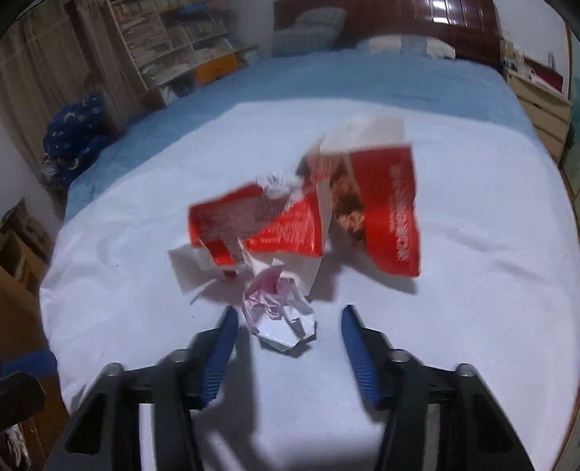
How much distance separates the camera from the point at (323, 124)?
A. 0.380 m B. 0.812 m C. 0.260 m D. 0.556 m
A
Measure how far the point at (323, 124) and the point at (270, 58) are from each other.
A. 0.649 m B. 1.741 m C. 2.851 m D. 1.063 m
B
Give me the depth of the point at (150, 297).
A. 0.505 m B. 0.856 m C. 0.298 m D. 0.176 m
D
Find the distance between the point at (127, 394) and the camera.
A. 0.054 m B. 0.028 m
A
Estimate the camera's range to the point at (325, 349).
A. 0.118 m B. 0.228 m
A
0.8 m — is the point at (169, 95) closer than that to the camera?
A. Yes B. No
B
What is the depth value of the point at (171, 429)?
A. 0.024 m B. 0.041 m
B
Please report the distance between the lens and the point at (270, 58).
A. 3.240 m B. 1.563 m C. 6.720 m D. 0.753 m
B
